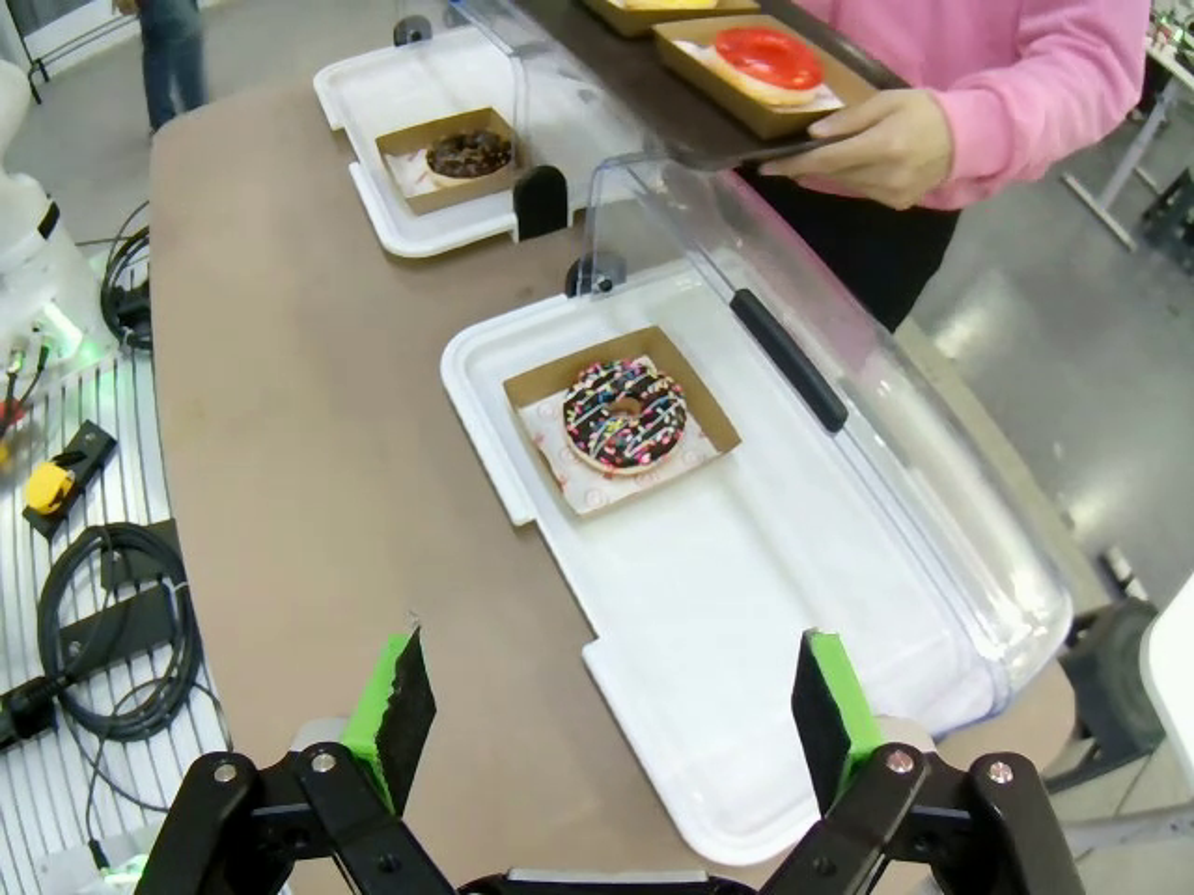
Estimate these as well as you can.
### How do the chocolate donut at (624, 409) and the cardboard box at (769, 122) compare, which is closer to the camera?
cardboard box

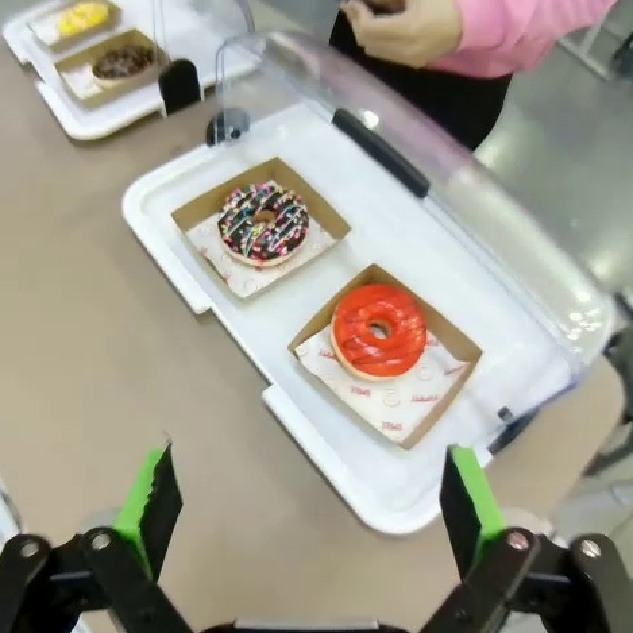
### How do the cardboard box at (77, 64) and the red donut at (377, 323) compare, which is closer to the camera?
red donut

